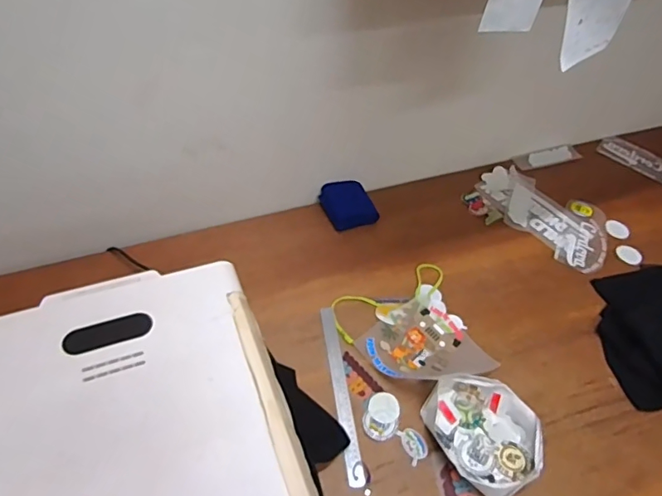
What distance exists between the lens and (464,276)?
108.9 cm

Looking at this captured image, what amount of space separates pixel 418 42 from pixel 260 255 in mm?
562

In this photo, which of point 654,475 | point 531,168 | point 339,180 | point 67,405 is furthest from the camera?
point 531,168

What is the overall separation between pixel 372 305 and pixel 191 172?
0.468 meters

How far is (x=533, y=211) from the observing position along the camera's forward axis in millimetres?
1229

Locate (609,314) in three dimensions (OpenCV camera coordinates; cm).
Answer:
(57.2, 13.8, 103.6)

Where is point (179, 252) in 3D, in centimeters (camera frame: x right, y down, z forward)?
(-32.5, 1.0, 106.4)

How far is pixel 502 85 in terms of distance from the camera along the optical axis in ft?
3.989

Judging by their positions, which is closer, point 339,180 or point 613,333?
point 613,333

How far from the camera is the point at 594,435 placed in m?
0.862

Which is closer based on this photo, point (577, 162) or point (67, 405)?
point (67, 405)

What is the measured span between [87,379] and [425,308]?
0.626 metres

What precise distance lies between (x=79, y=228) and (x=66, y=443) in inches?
20.55

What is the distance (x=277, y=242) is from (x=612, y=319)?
71.4cm

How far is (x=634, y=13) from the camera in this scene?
4.135 ft

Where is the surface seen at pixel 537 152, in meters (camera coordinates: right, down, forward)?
(0.568, -0.264, 1.392)

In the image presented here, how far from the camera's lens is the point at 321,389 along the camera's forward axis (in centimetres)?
87.1

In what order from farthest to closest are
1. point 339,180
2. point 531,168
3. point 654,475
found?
point 531,168 > point 339,180 > point 654,475

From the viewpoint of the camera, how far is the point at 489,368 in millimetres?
928

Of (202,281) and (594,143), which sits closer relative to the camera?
(202,281)

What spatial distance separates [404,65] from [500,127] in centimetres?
35.9

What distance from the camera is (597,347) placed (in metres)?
0.995

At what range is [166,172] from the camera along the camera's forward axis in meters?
1.018
